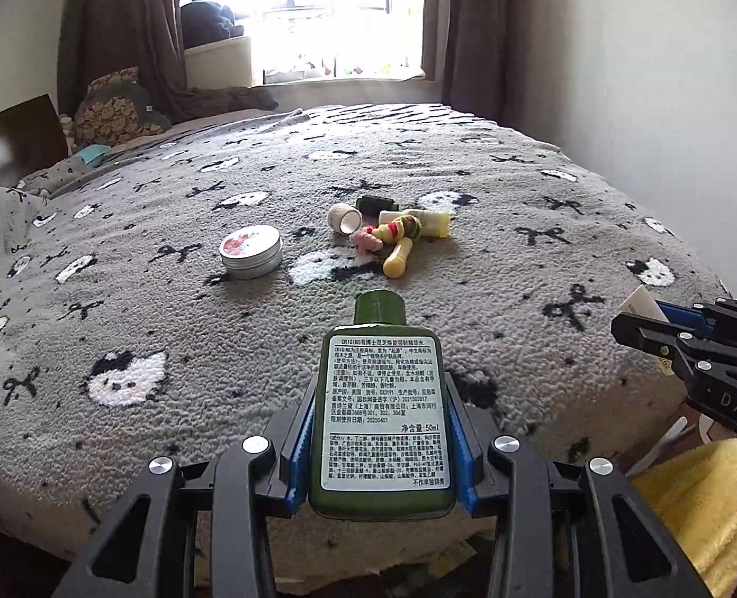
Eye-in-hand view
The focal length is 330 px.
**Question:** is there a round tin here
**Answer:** yes

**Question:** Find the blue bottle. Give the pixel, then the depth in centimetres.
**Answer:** I can't tell, because I don't see any blue bottle.

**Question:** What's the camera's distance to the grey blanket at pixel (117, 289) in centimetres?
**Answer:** 31.8 cm.

